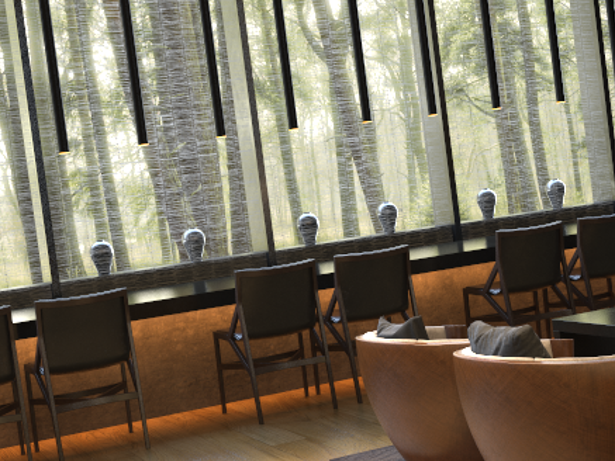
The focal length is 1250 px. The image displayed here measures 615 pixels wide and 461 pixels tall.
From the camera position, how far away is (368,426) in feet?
20.4

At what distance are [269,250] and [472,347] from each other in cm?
469

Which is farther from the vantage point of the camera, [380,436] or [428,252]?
[428,252]

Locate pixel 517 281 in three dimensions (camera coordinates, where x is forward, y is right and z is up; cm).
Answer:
(737, 125, -31)

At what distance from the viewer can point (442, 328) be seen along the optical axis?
533 centimetres

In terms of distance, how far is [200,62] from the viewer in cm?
876

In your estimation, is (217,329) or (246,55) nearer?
(217,329)

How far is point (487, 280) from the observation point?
7427 mm

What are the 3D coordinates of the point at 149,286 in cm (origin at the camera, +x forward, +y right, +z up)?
(861, -106, -38)

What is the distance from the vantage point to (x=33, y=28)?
834 inches

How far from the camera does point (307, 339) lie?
7670 millimetres

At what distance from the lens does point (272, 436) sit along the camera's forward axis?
6.30m

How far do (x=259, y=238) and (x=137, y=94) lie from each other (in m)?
1.89

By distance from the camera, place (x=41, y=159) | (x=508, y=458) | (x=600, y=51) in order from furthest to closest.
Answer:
(x=600, y=51) > (x=41, y=159) > (x=508, y=458)

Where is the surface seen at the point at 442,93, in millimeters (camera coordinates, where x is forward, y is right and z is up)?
(9364, 1023, 1038)

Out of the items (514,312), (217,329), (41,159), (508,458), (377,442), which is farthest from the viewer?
(41,159)

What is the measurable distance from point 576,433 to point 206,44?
14.0 feet

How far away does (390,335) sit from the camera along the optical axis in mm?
4855

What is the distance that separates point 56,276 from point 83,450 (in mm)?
1956

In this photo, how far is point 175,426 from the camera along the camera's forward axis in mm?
6962

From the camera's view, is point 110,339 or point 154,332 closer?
point 110,339

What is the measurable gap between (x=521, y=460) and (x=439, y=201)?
551cm

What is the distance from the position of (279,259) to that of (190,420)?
2115mm
